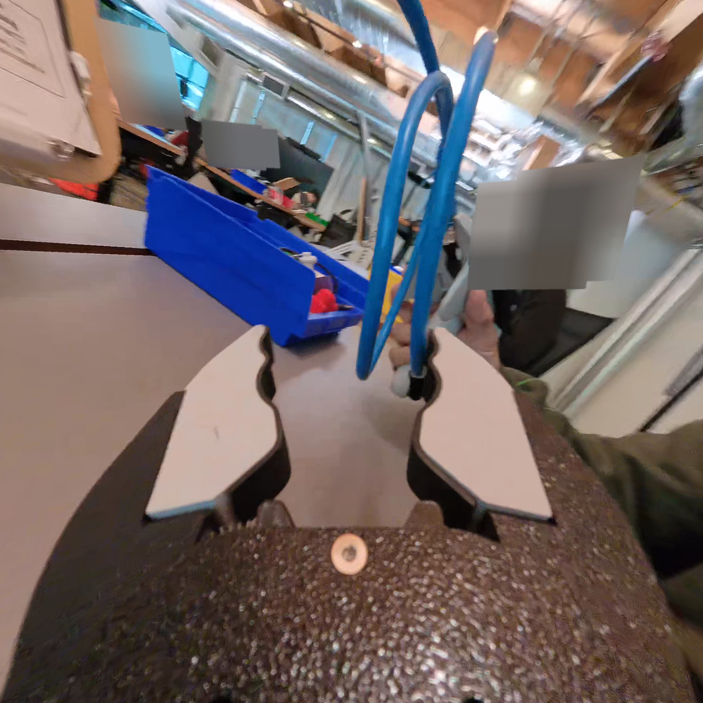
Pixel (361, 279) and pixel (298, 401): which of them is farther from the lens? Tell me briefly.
That would be pixel (361, 279).
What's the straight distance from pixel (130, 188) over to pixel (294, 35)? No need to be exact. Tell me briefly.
Approximately 381 centimeters.
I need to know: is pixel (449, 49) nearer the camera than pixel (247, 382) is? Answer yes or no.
no
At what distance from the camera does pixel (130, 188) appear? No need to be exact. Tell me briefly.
Around 369 centimeters.
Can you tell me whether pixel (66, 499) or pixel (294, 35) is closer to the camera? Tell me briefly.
Pretty sure it's pixel (66, 499).
